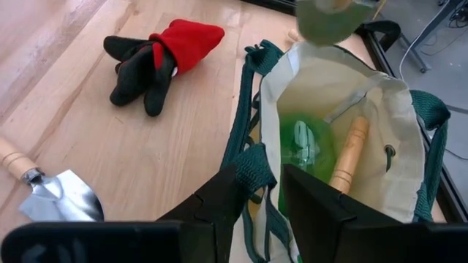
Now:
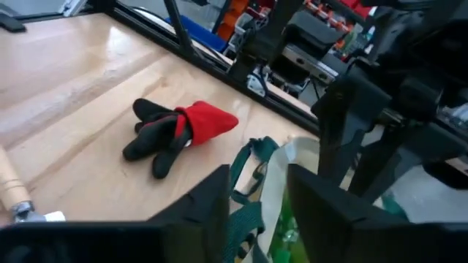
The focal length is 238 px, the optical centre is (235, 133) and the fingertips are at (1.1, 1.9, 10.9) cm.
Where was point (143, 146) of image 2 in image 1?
[127, 88]
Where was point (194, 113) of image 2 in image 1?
[171, 37]
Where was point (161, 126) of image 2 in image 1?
[137, 61]
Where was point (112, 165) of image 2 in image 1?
[104, 115]
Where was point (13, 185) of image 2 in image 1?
[14, 157]
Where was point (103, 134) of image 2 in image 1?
[86, 86]
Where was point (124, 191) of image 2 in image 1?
[124, 136]
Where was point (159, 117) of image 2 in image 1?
[134, 52]
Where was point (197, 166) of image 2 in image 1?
[193, 93]
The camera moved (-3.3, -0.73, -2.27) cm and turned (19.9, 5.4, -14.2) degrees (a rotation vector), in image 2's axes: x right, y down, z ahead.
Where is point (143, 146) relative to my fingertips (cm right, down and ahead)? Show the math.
Same point in image 1: (127, 88)
Lens distortion: small
With the camera's turn undone = (127, 88) rotated by (-19.9, -5.4, 14.2) degrees = (106, 142)
Parallax in x = 106 - 143 = -37 px
Pixels from centre = 106 - 235 = -129 px
Depth = (focal length * move right - pixels from centre * move ahead) / parallax = (238 * (-3.3) - (-129) * (-2.27)) / (-37) = (-785.4 - 292.83) / (-37) = -1078.23 / (-37) = 29.1 cm
Right of the camera = (x - centre x) * depth / focal length = (143 - 235) * 29.1 / 238 = -11.2 cm
Down from the camera = (y - centre y) * depth / focal length = (146 - 133) * 29.1 / 238 = 1.6 cm
Offset = (right, down, depth) - fingertips = (-11.2, 1.6, 29.1) - (1.1, 1.9, 10.9) = (-12.3, -0.3, 18.2) cm
Would the fingertips close on that exact spot? no
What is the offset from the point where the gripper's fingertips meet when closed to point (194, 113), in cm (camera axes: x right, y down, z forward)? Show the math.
Same point in image 1: (171, 37)
Lens distortion: small
With the camera's turn undone = (171, 37) rotated by (-19.9, -5.4, 14.2) degrees = (167, 108)
Parallax in x = 167 - 194 = -27 px
Pixels from centre = 167 - 235 = -68 px
Depth = (focal length * move right - pixels from centre * move ahead) / parallax = (238 * (-3.3) - (-68) * (-2.27)) / (-27) = (-785.4 - 154.36) / (-27) = -939.76 / (-27) = 34.8 cm
Right of the camera = (x - centre x) * depth / focal length = (194 - 235) * 34.8 / 238 = -6.0 cm
Down from the camera = (y - centre y) * depth / focal length = (113 - 133) * 34.8 / 238 = -2.9 cm
Offset = (right, down, depth) - fingertips = (-6.0, -2.9, 34.8) - (1.1, 1.9, 10.9) = (-7.1, -4.8, 23.9) cm
Would the fingertips close on that exact spot? no
